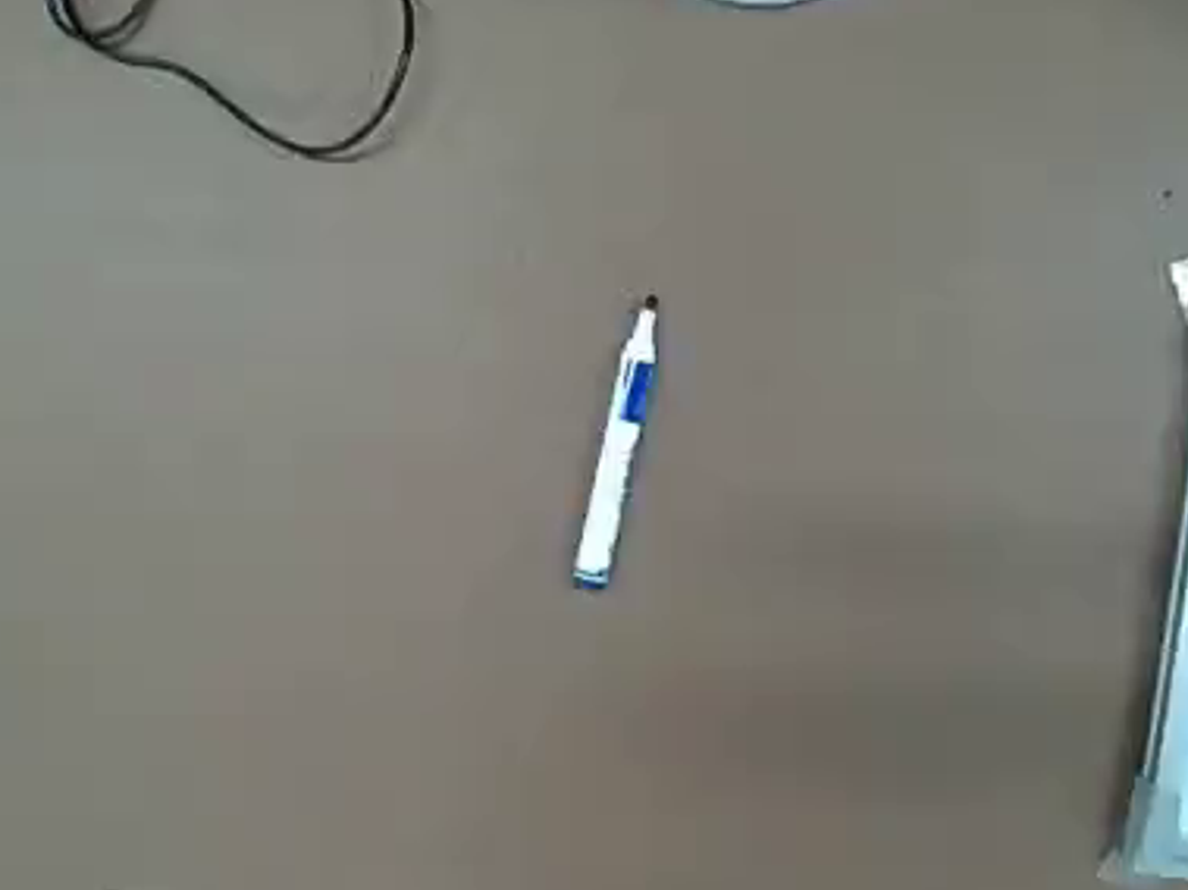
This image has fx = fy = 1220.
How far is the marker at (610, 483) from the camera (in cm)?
55.5
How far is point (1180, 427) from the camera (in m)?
0.567
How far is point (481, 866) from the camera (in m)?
0.584
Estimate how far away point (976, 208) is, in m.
0.553
